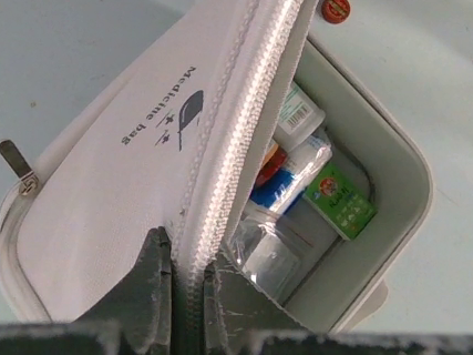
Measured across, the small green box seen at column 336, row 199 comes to 0.04 metres.
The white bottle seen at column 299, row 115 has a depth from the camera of 0.37 metres.
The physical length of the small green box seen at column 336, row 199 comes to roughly 0.06 metres.
